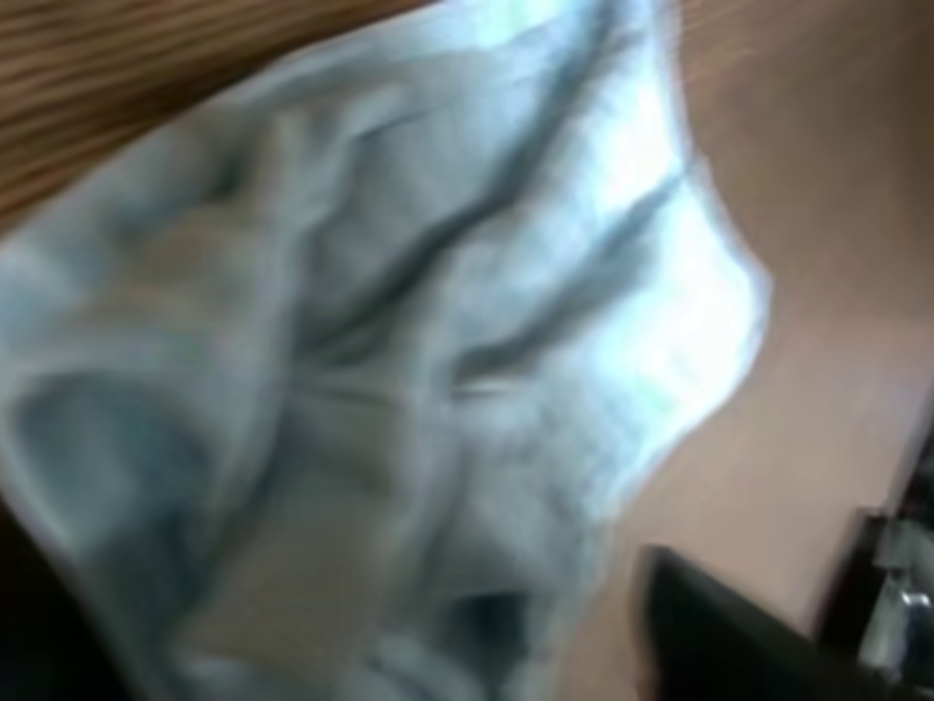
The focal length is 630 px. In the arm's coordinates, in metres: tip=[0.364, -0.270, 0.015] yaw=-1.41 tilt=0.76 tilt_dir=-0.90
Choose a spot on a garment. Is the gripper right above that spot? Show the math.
Garment: at (331, 361)
Going straight down, the gripper lands at: (347, 554)
Error right in the image ≈ 0.004 m
Error up in the image ≈ 0.031 m
Image right, in the arm's axes = (cos(yaw), sin(yaw)) = (cos(-1.41), sin(-1.41)) = (0.160, -0.987)
Image up, in the arm's axes = (-sin(yaw), cos(yaw)) = (0.987, 0.160)
Move = error right × image right + error up × image up = 0.004 × (0.160, -0.987) + 0.031 × (0.987, 0.160) = (0.031, 0.001) m
Target = tip + move = (0.364, -0.270) + (0.031, 0.001) = (0.395, -0.269) m
Distance to move = √(0.031² + 0.001²) = 0.031 m
Lined up (within 0.02 m)? 0.031 ≥ 0.02, so no
